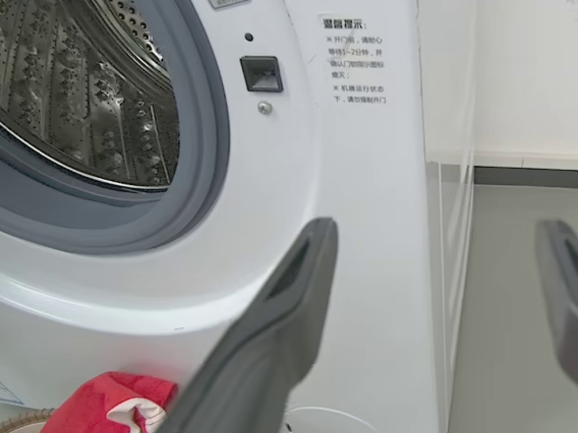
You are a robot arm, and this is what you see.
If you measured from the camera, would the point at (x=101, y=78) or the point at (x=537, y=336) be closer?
The point at (x=537, y=336)
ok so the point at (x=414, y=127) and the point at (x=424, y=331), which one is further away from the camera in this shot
The point at (x=424, y=331)
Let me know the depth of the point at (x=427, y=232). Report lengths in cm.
32.5 cm
